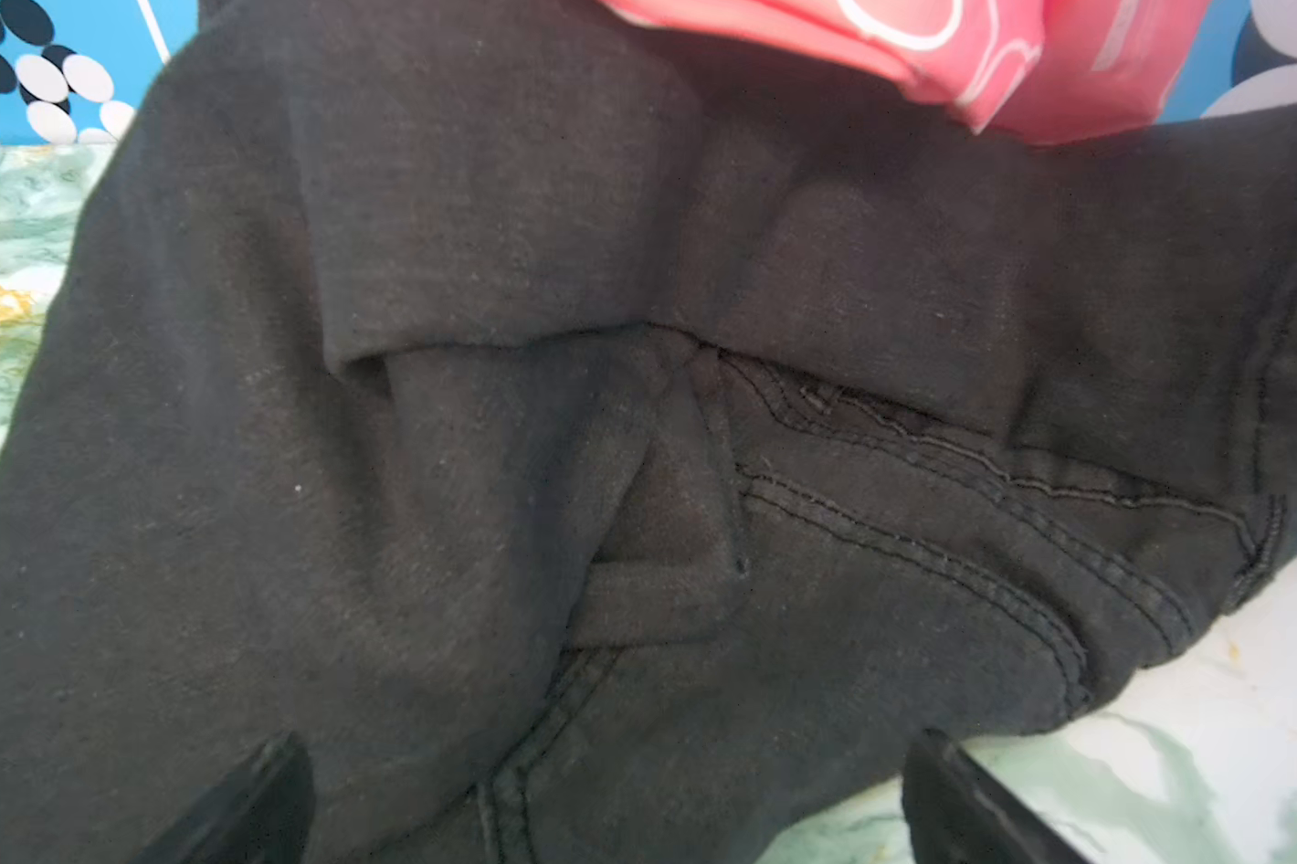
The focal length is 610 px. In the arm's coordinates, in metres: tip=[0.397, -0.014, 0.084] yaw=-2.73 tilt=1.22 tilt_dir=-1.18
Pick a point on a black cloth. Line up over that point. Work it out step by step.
Black cloth: at (438, 356)
Spot straight below the gripper: (587, 821)
Offset right in the picture ≈ -0.029 m
Offset up in the picture ≈ 0.055 m
Picture right, in the arm's axes = (cos(yaw), sin(yaw)) = (cos(-2.73), sin(-2.73)) = (-0.916, -0.400)
Picture up, in the arm's axes = (-sin(yaw), cos(yaw)) = (0.400, -0.916)
Move = offset right * picture right + offset up * picture up = -0.029 * (-0.916, -0.400) + 0.055 * (0.400, -0.916) = (0.049, -0.039) m
Goal = tip + move = (0.397, -0.014) + (0.049, -0.039) = (0.446, -0.053) m
Distance to move = sqrt(0.049^2 + (-0.039)^2) = 0.063 m
Lined up before the move (within 0.02 m)? 0.063 >= 0.02, so no
